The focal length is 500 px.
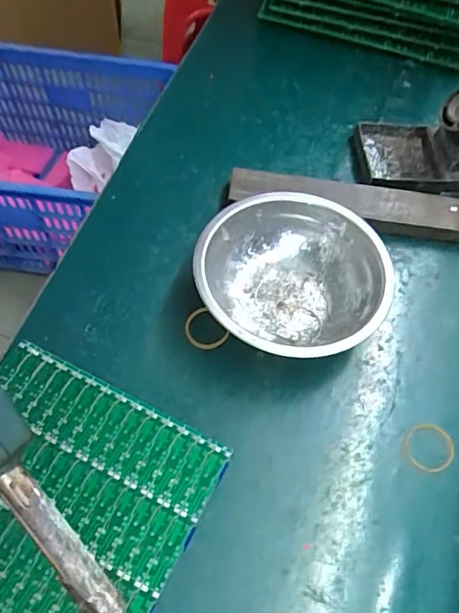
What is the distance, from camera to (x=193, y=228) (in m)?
0.384

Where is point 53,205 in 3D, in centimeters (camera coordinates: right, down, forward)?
(-32.6, -18.7, 93.1)

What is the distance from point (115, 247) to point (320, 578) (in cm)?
25.8

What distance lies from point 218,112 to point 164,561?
14.49 inches

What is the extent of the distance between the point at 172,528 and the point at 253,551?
4.9cm

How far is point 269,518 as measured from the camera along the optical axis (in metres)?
0.287

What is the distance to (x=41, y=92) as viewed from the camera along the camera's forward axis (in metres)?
1.140

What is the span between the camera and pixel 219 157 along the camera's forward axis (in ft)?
1.405

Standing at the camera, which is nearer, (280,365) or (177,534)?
(177,534)

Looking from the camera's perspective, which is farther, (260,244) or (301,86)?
(301,86)

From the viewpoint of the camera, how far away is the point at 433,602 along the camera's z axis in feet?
0.886

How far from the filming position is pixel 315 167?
423 mm

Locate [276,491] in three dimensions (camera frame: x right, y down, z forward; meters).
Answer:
(0.028, 0.111, 0.294)

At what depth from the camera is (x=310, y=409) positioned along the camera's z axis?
0.321 metres

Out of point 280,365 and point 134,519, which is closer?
point 134,519

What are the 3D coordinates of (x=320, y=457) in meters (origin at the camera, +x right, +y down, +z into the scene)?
(0.056, 0.094, 0.305)

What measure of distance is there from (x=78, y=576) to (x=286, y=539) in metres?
0.125

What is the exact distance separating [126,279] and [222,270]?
7.0 centimetres

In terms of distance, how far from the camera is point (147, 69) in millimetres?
1063

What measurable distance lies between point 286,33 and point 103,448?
45.9 cm

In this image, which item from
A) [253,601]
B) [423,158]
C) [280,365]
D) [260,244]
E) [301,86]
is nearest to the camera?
[253,601]

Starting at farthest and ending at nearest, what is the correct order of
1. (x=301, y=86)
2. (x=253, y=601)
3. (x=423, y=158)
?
(x=301, y=86) → (x=423, y=158) → (x=253, y=601)

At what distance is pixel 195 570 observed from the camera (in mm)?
271
